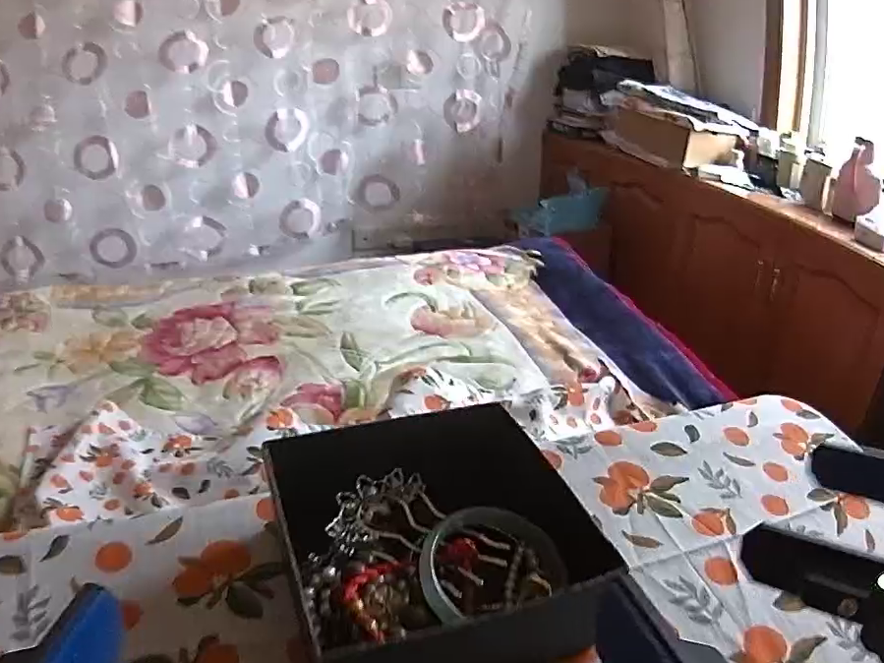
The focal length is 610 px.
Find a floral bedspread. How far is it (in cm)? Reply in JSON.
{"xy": [40, 402], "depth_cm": 91.4}
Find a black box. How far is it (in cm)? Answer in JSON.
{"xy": [471, 455], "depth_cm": 32.2}
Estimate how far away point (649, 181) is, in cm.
160.5
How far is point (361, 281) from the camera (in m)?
1.292
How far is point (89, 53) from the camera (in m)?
1.525
